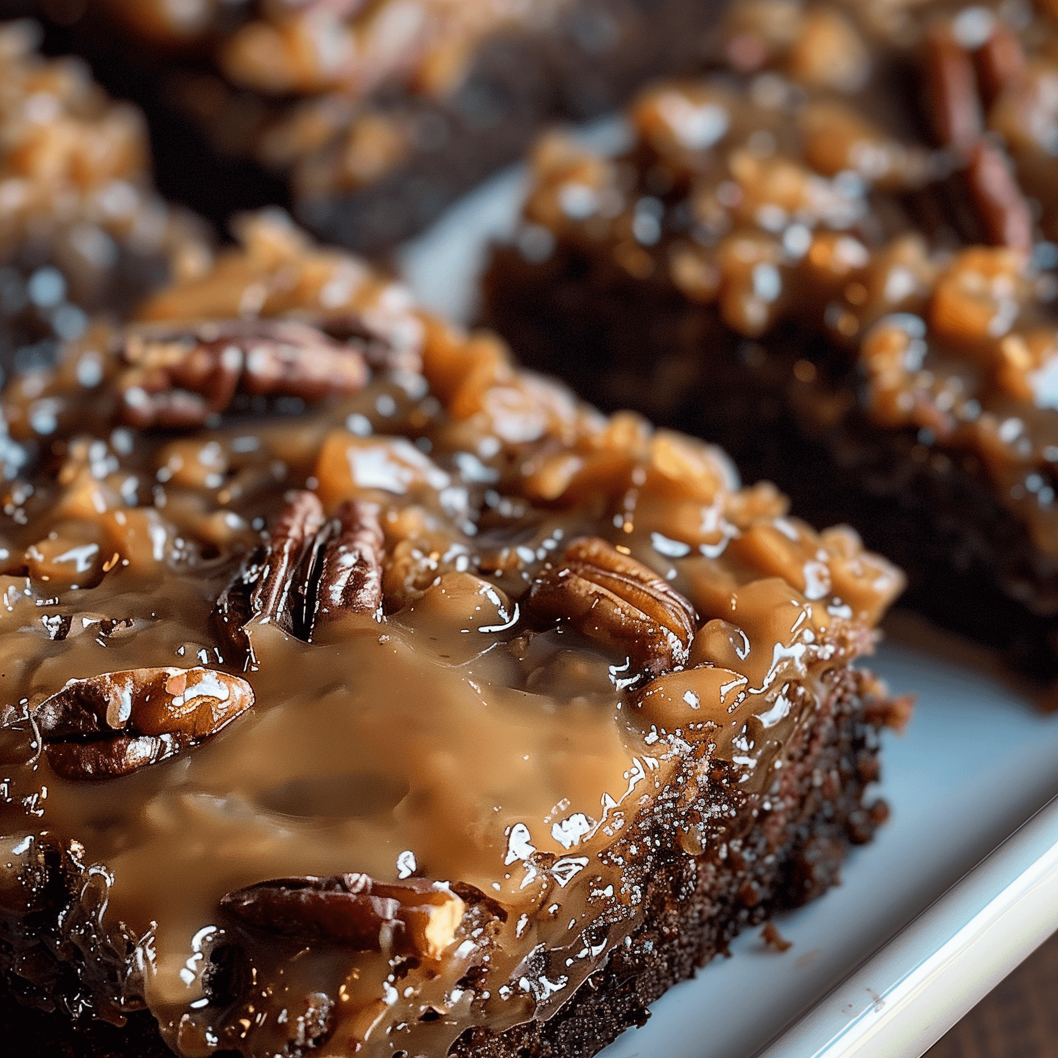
Give me the range from the camera to the pecan half near x=230, y=368. Give it in metres.

0.234 m

Give me the direct distance from the point at x=561, y=230 to the pecan half near x=230, y=368. Give it in metres.

0.072 m

Which has the lower depth value, the point at x=55, y=866 or the point at x=561, y=230?

the point at x=55, y=866

Which one's further back, the point at x=460, y=378 or the point at x=339, y=778?

the point at x=460, y=378

Distance between the point at x=55, y=866 and the point at x=339, y=778 please
Give it in metres.

0.028 m

